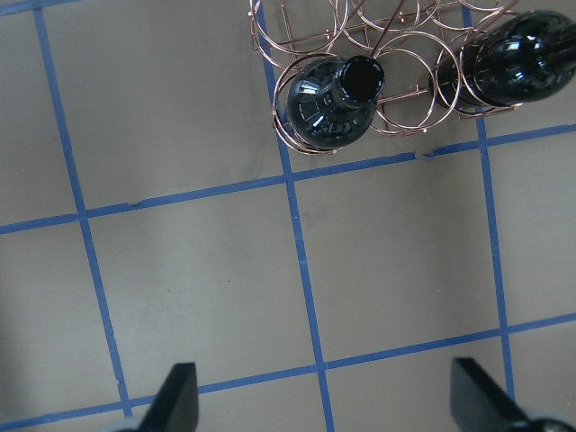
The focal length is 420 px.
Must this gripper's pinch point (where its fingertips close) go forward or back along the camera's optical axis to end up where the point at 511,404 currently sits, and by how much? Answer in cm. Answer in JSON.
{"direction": "back", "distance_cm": 4.6}

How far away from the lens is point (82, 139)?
47.5 cm

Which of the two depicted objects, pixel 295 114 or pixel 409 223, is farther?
pixel 409 223

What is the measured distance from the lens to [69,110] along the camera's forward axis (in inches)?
18.52

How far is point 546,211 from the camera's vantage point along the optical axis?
0.51m

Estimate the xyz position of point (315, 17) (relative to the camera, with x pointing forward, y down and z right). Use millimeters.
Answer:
(473, -223, 25)

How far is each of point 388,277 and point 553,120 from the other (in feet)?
0.91

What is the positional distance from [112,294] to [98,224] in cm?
8.6

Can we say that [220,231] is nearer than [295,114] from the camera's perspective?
No

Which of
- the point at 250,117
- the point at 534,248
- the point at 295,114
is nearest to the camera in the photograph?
the point at 295,114

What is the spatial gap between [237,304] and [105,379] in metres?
0.19

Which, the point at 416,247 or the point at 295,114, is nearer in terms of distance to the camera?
the point at 295,114

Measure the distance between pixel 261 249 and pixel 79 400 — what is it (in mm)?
293

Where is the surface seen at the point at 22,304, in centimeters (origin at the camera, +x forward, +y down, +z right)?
(49.3, 10.9, -32.3)

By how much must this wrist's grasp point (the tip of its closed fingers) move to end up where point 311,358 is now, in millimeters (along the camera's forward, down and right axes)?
(361, 122, 12)

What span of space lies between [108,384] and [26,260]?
0.588 feet

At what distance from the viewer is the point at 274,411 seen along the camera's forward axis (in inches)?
20.70

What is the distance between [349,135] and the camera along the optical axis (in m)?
0.32

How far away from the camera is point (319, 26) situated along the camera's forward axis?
47.5cm

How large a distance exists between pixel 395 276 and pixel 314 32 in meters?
0.30

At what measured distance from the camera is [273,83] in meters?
0.48

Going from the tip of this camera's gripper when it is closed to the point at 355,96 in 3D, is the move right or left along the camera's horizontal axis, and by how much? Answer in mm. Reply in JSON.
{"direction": "right", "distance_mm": 25}

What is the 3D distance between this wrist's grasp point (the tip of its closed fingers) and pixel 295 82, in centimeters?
23.7

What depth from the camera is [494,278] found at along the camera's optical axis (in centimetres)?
52.0

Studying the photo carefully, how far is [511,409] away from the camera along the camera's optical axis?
111 mm

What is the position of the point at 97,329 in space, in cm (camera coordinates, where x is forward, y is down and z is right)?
(50.1, 14.1, -23.6)

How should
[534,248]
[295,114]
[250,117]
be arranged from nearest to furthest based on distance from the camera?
[295,114] < [250,117] < [534,248]
